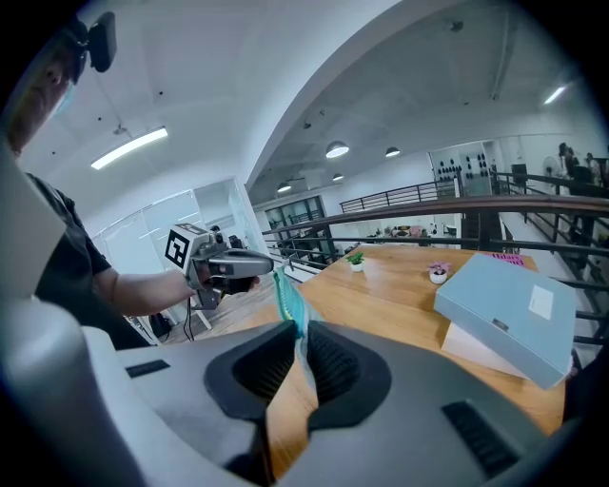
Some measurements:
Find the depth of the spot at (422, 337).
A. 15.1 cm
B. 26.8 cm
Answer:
B
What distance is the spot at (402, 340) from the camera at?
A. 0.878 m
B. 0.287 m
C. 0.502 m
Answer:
B
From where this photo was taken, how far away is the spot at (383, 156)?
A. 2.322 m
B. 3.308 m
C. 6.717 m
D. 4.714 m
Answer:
D
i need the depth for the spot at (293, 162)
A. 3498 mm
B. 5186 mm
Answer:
B
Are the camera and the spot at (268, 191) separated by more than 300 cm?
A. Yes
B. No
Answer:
A
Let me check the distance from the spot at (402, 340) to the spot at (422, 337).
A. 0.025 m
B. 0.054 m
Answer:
B
